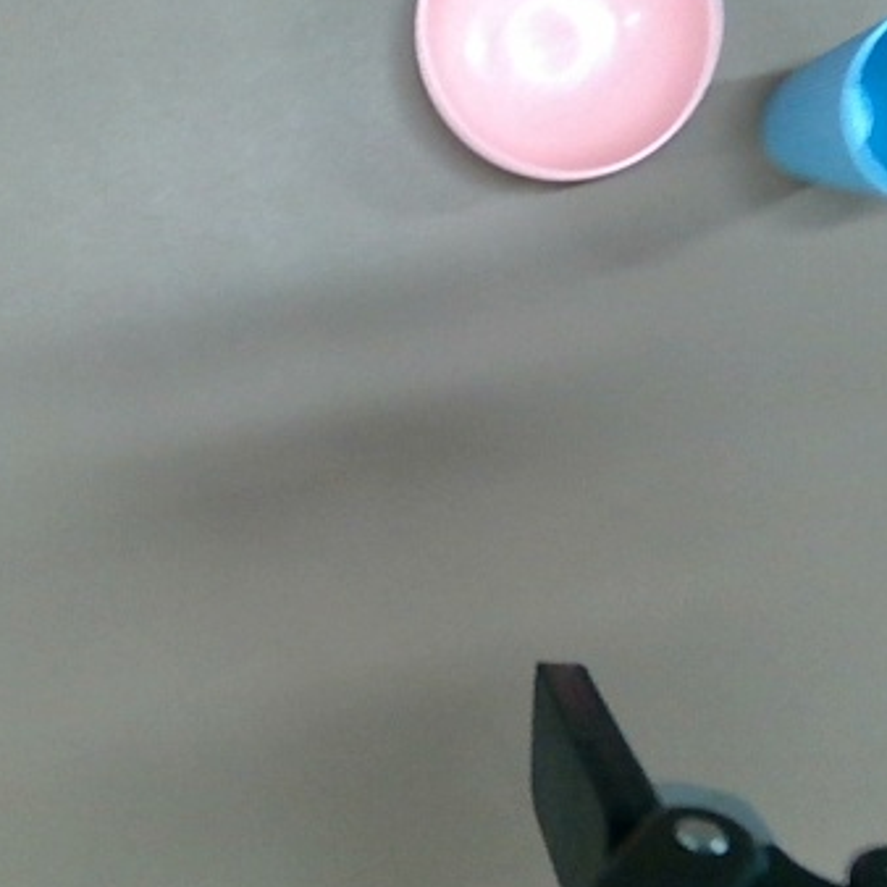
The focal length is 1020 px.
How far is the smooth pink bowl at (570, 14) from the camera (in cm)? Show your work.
Physical size ≈ 13.4 cm
Edge pixels: (418, 23), (720, 23)
Size in pixels = 720 - 418 = 302 px
Depth = focal length × physical size / size in pixels = 1020 × 13.4 / 302 = 45.3 cm
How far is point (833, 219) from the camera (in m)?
0.514
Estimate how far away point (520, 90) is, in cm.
49.1
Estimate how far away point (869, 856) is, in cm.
10.0
